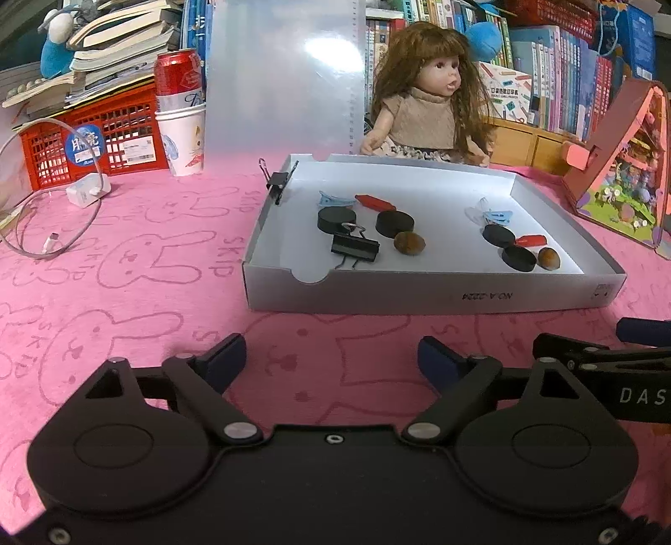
Now determine: the nut at x=410, y=243 or the red crate at x=125, y=130, which is farther from the camera? Answer: The red crate, I'd say.
Which object has the greater depth, the blue clip at x=335, y=200 or the black binder clip at x=355, y=247? Answer: The blue clip, it's more distant.
Camera-wise, point x=332, y=249 or point x=332, y=35, which is closer? Answer: Point x=332, y=249 is closest.
Checking: how far is point x=433, y=186 from my camera right now? Give it in inches. Answer: 14.3 inches from the camera.
